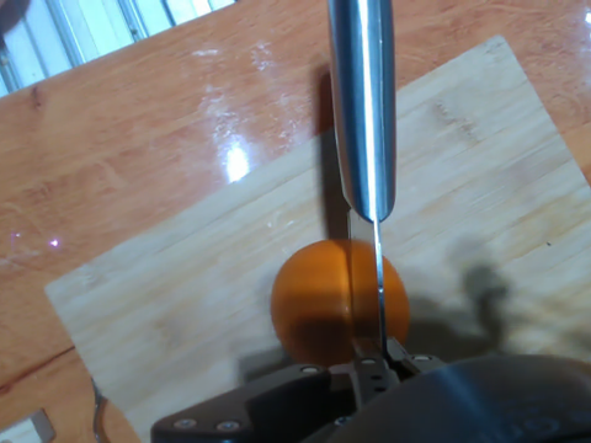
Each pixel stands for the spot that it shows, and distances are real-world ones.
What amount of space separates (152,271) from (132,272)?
12mm

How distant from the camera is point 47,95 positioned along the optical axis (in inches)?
14.40

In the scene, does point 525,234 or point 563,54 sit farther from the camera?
point 563,54

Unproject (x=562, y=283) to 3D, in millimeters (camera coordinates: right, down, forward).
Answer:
(168, 39, 357)

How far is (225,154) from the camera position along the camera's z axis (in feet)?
1.212

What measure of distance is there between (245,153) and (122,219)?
0.303ft

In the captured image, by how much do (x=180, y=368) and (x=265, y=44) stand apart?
0.218m

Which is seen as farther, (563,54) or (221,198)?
(563,54)

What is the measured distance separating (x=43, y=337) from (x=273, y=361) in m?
0.151

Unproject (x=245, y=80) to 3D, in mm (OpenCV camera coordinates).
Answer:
(-33, -94, 372)

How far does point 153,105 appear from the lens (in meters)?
0.369

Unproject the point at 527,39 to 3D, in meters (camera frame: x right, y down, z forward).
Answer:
(0.156, -0.122, 0.381)

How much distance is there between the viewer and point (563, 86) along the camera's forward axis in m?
0.380

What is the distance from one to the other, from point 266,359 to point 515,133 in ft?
0.698

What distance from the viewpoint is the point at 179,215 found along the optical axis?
35.0 centimetres

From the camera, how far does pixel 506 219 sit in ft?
1.171

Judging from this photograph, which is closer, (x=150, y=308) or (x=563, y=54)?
(x=150, y=308)

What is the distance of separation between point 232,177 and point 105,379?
150 millimetres

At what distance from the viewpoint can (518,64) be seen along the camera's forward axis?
14.22 inches

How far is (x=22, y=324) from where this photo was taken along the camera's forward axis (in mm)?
359

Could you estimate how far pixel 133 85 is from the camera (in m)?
0.369
